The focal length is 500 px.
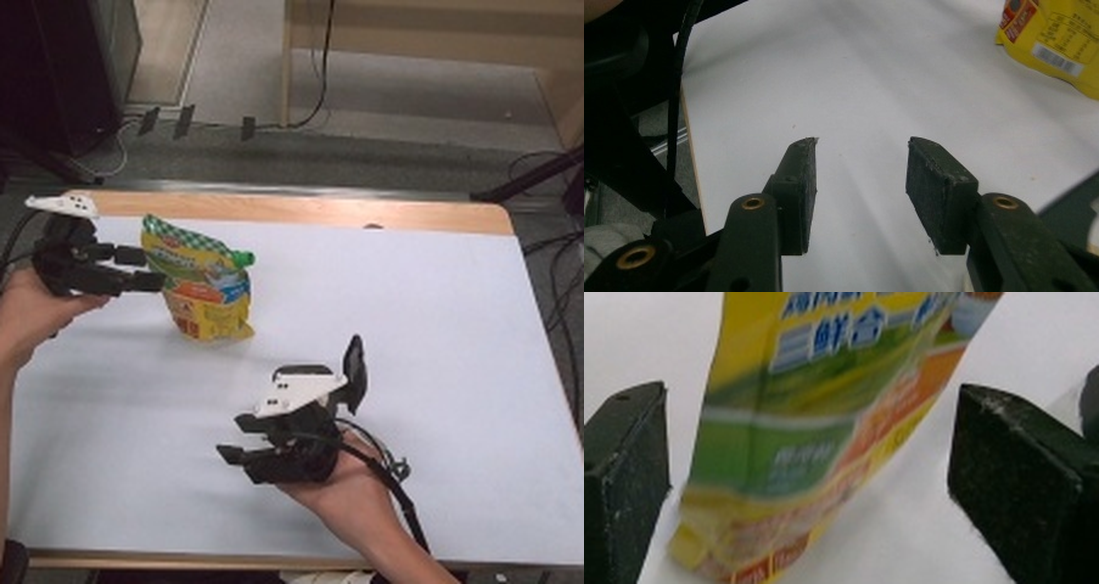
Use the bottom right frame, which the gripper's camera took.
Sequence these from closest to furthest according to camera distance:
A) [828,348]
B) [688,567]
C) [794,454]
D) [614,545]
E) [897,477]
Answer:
[614,545] < [828,348] < [794,454] < [688,567] < [897,477]

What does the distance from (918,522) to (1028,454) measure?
0.193 metres

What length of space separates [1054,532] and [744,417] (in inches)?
2.66

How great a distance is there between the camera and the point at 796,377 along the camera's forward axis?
0.370ft

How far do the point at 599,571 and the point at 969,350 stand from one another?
1.128 ft

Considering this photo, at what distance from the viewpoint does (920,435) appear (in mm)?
312

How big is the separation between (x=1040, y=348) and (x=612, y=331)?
0.321 m

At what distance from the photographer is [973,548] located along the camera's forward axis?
0.284m

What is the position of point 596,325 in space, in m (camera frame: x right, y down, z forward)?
(-0.134, -0.062, 0.254)

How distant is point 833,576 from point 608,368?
0.154m

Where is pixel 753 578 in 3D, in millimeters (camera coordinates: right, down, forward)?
(-38, 59, 211)

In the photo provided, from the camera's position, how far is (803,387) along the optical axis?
11.6 centimetres

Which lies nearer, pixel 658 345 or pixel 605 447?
pixel 605 447

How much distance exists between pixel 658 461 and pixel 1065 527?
0.231ft

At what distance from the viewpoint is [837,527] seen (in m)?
0.254

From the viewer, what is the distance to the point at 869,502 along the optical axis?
27.1 centimetres

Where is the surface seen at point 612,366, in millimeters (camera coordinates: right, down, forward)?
(-120, -37, 245)

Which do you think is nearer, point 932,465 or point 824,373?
point 824,373

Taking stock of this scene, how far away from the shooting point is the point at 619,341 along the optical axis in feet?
0.838

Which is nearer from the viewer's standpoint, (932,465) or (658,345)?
(658,345)

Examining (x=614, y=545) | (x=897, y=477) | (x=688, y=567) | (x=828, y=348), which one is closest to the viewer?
(x=614, y=545)

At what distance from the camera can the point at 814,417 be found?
12.5 centimetres

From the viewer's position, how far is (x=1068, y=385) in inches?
15.89
